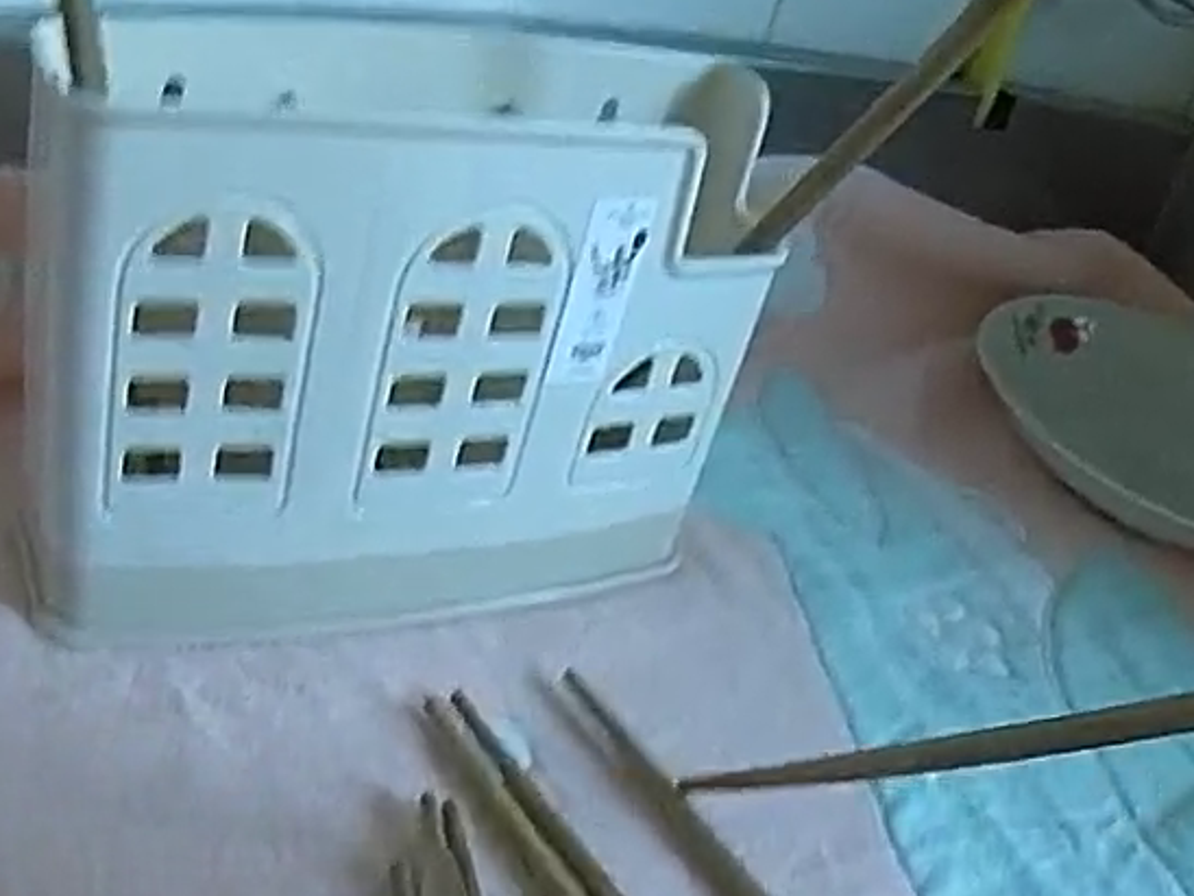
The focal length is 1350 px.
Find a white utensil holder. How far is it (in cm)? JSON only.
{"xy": [382, 315], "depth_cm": 29.8}
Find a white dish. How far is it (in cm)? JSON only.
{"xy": [1179, 432], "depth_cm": 53.8}
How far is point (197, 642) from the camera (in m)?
0.339
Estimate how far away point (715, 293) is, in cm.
33.8
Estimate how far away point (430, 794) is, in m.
0.313
